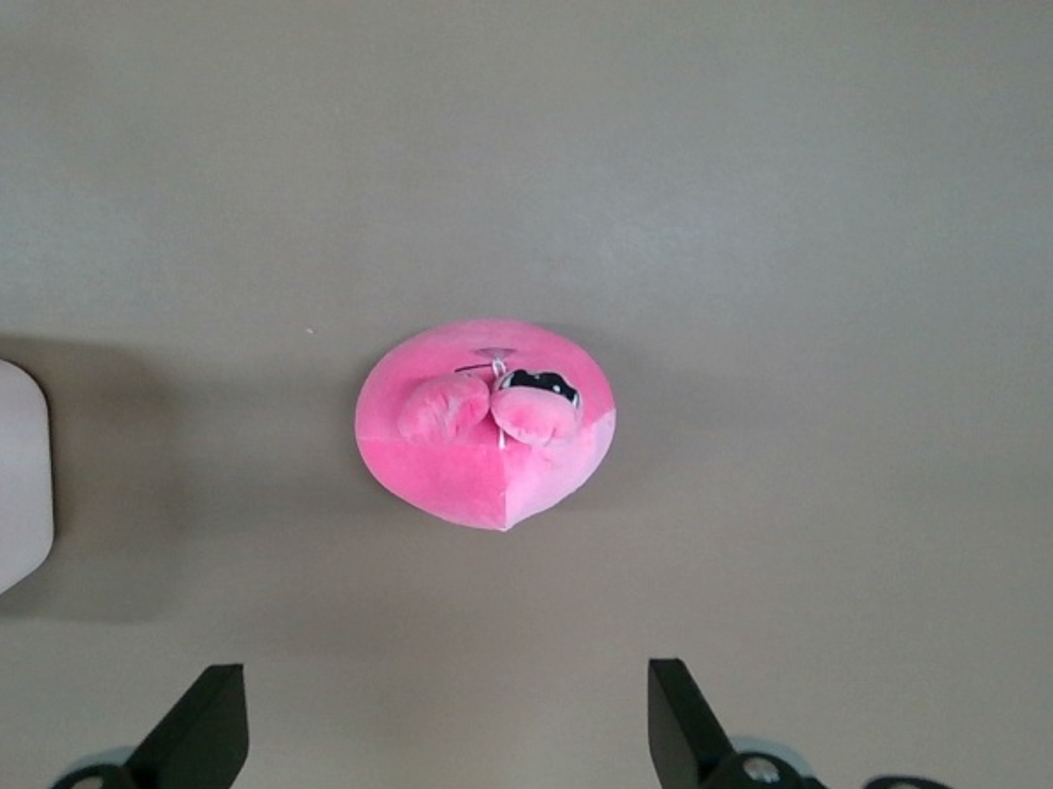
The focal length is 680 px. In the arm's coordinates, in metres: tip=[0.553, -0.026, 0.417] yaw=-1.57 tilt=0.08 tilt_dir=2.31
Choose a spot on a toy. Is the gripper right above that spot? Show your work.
Toy: at (486, 414)
Where the gripper would land: (497, 449)
Offset right in the picture: about -0.006 m
Offset up in the picture: about 0.022 m
Picture right, in the arm's axes = (cos(yaw), sin(yaw)) = (cos(-1.57), sin(-1.57)) = (0.001, -1.000)
Picture up, in the arm's axes = (-sin(yaw), cos(yaw)) = (1.000, 0.001)
Move = offset right * picture right + offset up * picture up = -0.006 * (0.001, -1.000) + 0.022 * (1.000, 0.001) = (0.022, 0.006) m
Goal = tip + move = (0.553, -0.026) + (0.022, 0.006) = (0.575, -0.020) m
Distance to move = sqrt(0.022^2 + 0.006^2) = 0.023 m
Lined up (within 0.02 m)? 0.023 >= 0.02, so no
